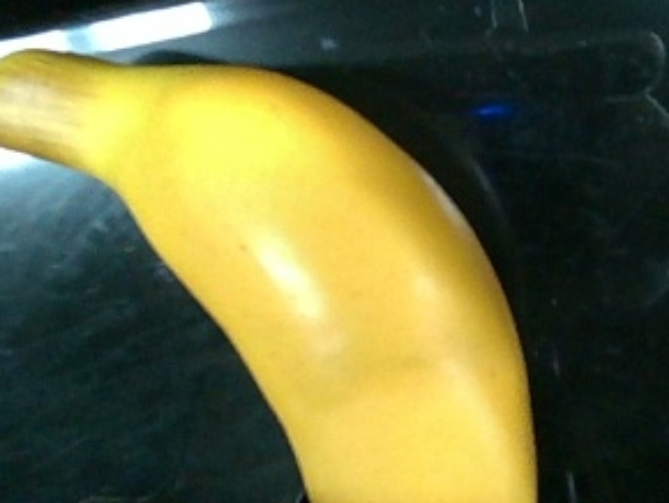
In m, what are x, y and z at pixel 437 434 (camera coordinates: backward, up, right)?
(-0.131, -0.027, 0.015)

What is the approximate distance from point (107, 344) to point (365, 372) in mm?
74

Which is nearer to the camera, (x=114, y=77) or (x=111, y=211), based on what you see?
(x=114, y=77)

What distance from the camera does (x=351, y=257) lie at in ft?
0.429

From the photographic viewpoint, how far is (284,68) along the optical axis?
168 millimetres

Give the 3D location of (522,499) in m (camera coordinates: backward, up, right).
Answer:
(-0.133, -0.037, 0.028)

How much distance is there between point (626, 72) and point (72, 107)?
9.4 centimetres

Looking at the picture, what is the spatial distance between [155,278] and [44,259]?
2.2cm

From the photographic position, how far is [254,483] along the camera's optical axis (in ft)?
0.612

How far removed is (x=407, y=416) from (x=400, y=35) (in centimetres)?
7.1

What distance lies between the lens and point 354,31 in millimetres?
164

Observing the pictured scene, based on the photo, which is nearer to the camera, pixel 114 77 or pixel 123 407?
pixel 114 77

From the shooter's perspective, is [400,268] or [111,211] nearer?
[400,268]

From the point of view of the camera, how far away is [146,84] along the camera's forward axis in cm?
14.6

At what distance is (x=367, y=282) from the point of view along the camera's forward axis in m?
0.131

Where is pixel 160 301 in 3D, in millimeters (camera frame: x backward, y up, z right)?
(-183, -9, -33)

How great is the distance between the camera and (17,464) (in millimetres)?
197

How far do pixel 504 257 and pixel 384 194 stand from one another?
1.70 inches

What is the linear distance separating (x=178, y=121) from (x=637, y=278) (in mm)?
87

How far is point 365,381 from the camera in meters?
0.131

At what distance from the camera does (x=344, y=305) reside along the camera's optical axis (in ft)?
0.429
